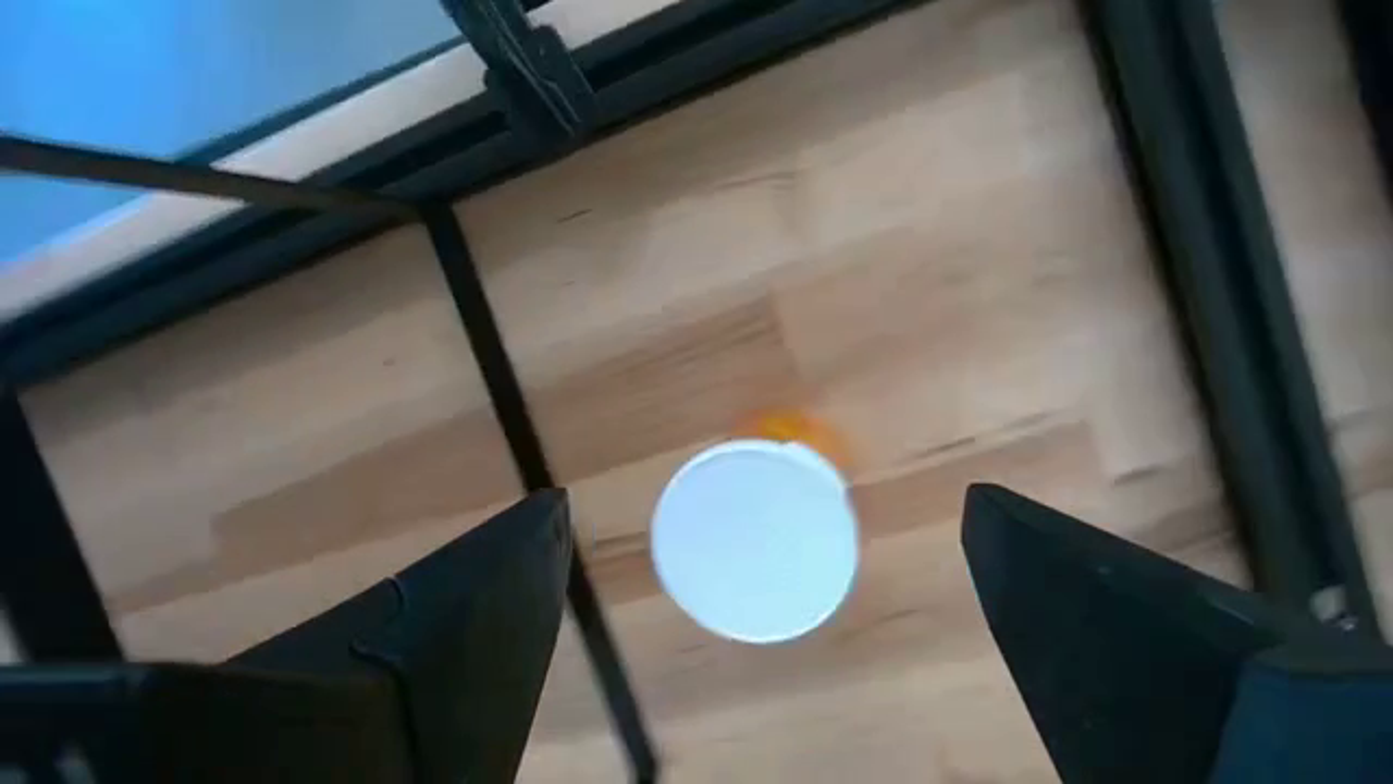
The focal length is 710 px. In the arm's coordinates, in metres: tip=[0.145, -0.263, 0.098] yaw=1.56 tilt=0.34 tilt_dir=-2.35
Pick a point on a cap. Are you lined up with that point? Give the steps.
Cap: at (756, 541)
Spot straight below the gripper: (807, 456)
Offset right in the picture: about -0.011 m
Offset up in the picture: about -0.019 m
Picture right, in the arm's axes = (cos(yaw), sin(yaw)) = (cos(1.56), sin(1.56)) = (0.011, 1.000)
Picture up, in the arm's axes = (-sin(yaw), cos(yaw)) = (-1.000, 0.011)
Move = offset right * picture right + offset up * picture up = -0.011 * (0.011, 1.000) + (-0.019) * (-1.000, 0.011) = (0.019, -0.011) m
Goal = tip + move = (0.145, -0.263) + (0.019, -0.011) = (0.164, -0.274) m
Distance to move = sqrt(0.019^2 + (-0.011)^2) = 0.022 m
Lined up (within 0.02 m)? 0.022 >= 0.02, so no
